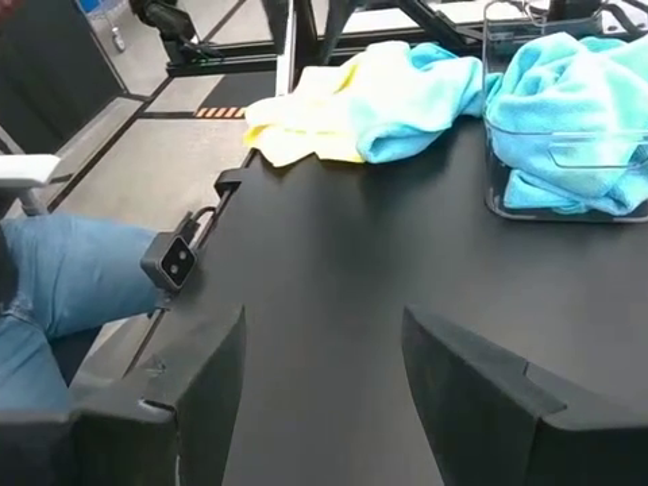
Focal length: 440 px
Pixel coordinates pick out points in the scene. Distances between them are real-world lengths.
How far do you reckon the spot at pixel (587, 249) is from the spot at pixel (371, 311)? Approximately 19.3 cm.
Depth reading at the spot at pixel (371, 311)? Approximately 39.4 cm.
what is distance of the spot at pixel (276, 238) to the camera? Approximately 47.4 cm.
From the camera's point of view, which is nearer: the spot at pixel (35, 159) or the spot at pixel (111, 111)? The spot at pixel (35, 159).
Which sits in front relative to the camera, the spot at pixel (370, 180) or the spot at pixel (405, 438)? The spot at pixel (405, 438).
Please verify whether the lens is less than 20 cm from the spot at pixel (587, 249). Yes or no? No.
